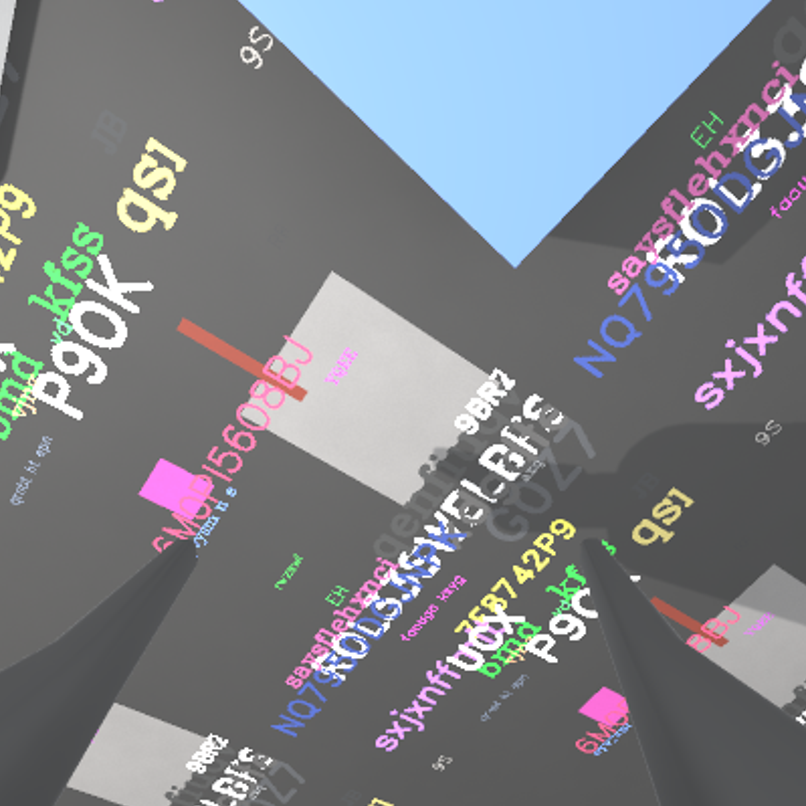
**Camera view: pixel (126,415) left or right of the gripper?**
left

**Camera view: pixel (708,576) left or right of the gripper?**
right

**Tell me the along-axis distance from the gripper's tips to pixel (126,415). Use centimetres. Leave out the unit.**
5.8

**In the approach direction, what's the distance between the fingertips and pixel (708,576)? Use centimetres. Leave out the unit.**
6.5

